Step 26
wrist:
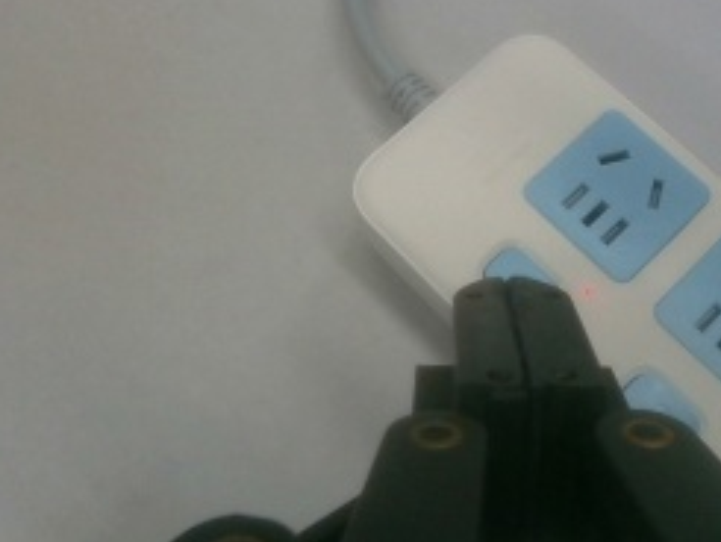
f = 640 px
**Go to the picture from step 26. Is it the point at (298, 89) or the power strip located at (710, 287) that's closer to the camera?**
power strip located at (710, 287)

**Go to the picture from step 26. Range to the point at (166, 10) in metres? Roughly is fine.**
0.22

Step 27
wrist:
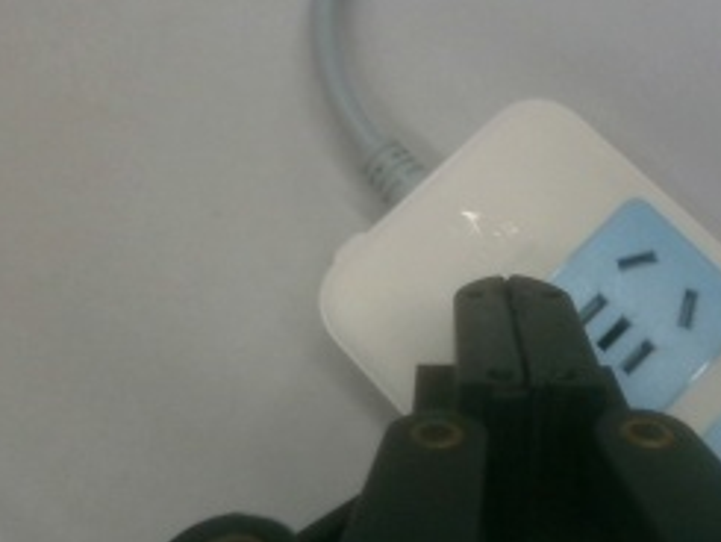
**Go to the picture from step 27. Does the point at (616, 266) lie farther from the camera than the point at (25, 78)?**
No

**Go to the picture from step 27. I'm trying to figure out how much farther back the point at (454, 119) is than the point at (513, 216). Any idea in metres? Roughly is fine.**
0.04

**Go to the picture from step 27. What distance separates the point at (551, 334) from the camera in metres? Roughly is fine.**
0.09

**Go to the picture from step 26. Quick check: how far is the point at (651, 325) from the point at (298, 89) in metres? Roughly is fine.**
0.13

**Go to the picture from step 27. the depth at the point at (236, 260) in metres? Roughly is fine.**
0.17

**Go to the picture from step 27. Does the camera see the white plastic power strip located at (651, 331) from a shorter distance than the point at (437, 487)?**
No

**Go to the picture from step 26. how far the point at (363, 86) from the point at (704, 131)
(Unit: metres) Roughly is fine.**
0.10

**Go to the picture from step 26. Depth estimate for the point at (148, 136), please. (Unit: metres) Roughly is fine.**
0.21

